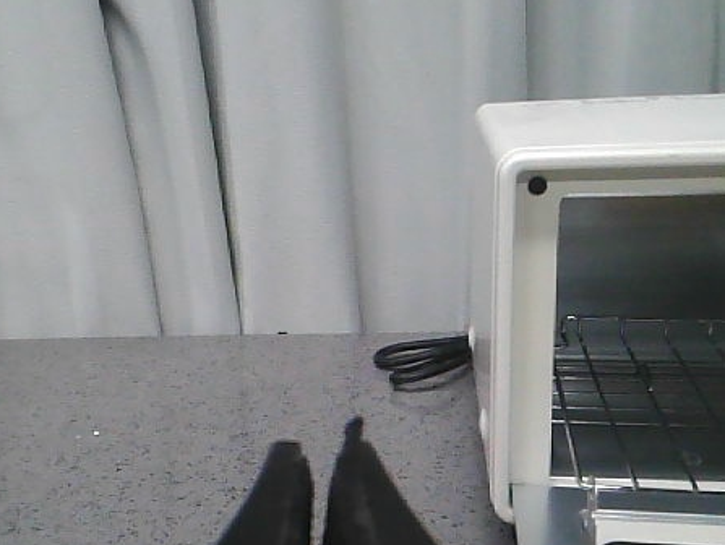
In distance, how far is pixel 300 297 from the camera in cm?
68.9

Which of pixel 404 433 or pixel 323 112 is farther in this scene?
pixel 323 112

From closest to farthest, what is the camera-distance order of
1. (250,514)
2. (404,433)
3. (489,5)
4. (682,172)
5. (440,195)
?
(250,514), (682,172), (404,433), (489,5), (440,195)

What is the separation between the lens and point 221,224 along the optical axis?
0.676m

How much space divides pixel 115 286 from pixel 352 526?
0.638 metres

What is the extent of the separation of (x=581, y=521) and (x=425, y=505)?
10.7 cm

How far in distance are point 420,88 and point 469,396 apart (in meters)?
0.248

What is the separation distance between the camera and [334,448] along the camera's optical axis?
19.98 inches

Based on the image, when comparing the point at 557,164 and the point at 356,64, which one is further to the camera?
the point at 356,64

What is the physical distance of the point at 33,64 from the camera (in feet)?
2.080

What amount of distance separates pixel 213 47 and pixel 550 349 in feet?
1.328

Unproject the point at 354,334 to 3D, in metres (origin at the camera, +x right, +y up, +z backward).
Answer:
(-0.007, -0.053, -0.682)

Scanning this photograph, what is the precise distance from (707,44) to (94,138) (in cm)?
49.4

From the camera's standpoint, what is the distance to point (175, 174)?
65.8 centimetres

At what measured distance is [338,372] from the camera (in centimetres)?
61.4

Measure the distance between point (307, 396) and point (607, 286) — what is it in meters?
0.220

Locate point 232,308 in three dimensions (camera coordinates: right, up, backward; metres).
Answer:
(-0.115, -0.032, -0.701)

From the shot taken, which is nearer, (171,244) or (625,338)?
(625,338)

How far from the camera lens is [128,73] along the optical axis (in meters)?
0.646

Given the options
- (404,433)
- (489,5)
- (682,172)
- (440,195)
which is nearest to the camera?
(682,172)

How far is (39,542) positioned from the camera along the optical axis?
425 mm

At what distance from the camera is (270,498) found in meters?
0.091

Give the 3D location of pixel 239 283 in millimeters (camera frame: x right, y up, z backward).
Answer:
(-108, -9, -695)
